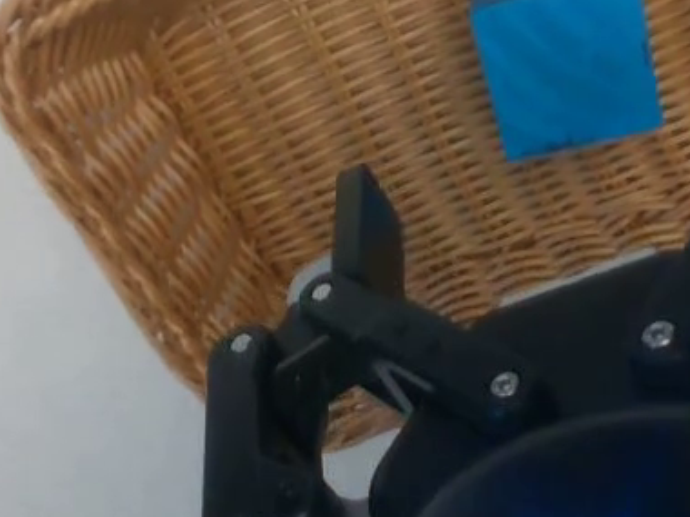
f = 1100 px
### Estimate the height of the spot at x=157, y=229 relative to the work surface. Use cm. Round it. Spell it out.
Five centimetres

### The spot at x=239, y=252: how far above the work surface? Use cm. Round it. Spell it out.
Two centimetres

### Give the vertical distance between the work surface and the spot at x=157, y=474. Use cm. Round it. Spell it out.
Zero centimetres

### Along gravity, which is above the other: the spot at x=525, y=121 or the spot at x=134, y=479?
The spot at x=525, y=121

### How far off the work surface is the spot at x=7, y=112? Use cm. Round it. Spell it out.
Six centimetres

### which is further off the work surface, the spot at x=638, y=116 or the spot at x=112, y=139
The spot at x=638, y=116

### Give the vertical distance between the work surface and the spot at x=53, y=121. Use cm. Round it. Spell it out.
Six centimetres

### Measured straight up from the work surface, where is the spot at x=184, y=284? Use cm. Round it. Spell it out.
Five centimetres

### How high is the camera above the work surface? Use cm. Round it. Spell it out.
Thirty-nine centimetres

